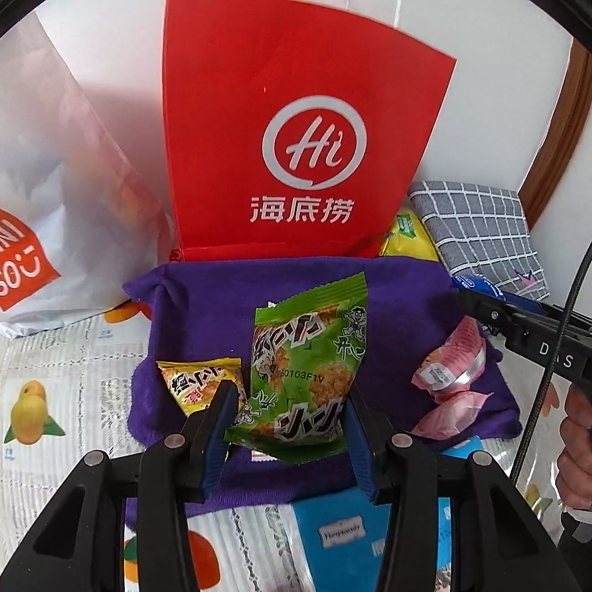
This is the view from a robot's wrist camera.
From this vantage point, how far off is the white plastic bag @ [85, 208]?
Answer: It's roughly 15.0cm from the lens.
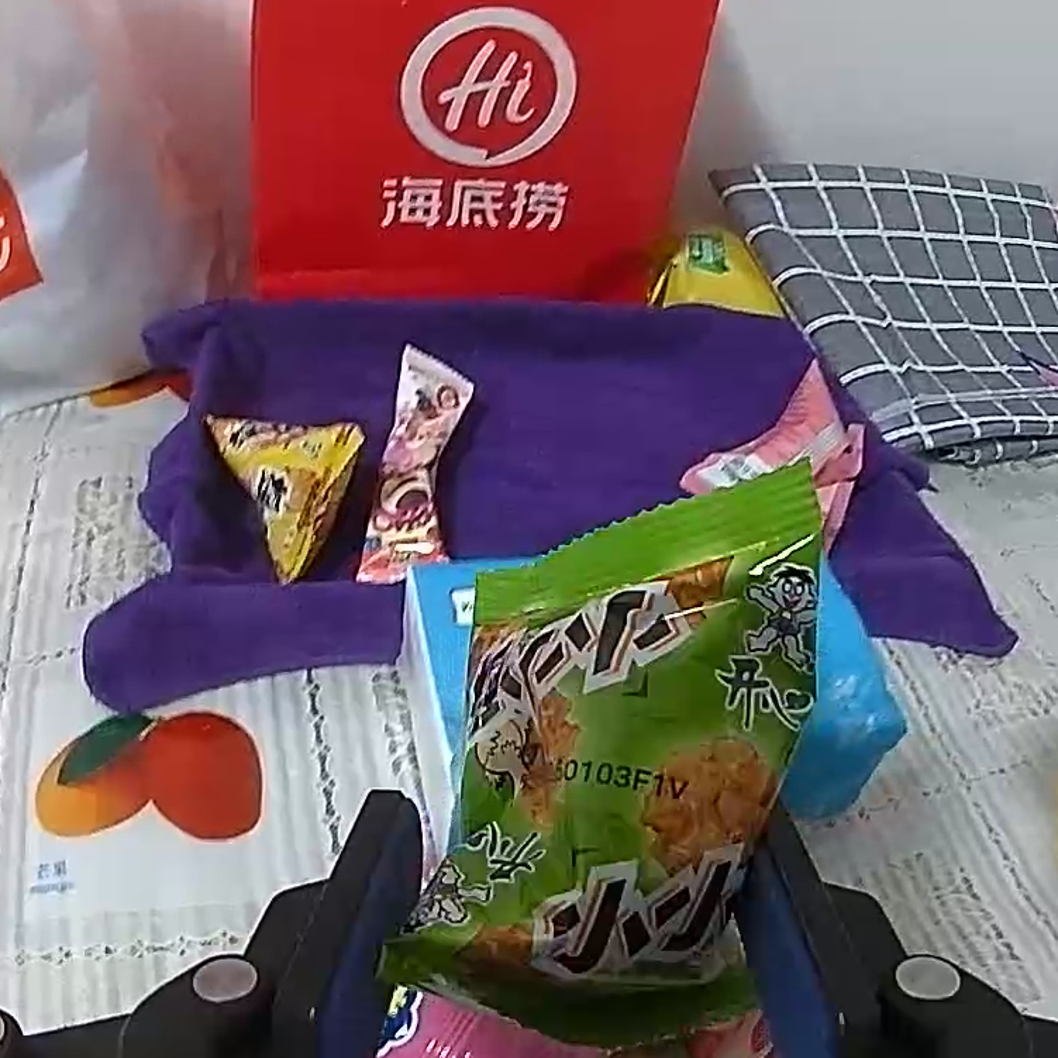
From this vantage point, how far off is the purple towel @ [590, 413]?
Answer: It's roughly 44.1cm from the lens.
